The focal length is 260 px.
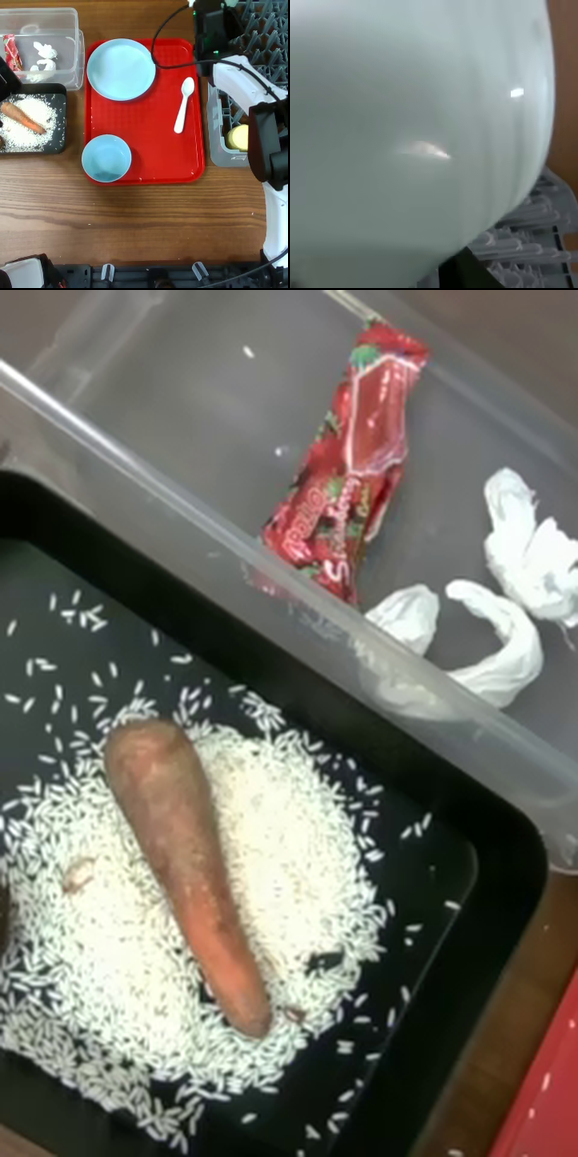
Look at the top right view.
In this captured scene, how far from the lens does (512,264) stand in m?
0.372

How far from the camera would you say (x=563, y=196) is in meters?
0.466

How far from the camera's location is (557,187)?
46.0 centimetres

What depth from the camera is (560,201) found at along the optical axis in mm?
466

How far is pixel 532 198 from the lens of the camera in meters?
0.465
